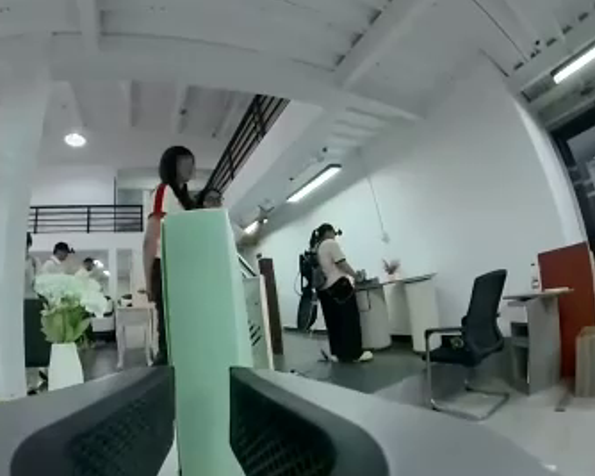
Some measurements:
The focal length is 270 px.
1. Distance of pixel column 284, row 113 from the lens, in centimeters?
About 295.5 centimeters
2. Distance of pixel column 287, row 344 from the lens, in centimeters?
About 391.0 centimeters
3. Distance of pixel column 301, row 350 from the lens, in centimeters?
About 350.5 centimeters
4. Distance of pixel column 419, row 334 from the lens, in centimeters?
About 255.2 centimeters
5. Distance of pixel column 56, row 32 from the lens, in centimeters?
About 102.3 centimeters
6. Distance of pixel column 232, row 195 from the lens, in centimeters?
About 445.5 centimeters
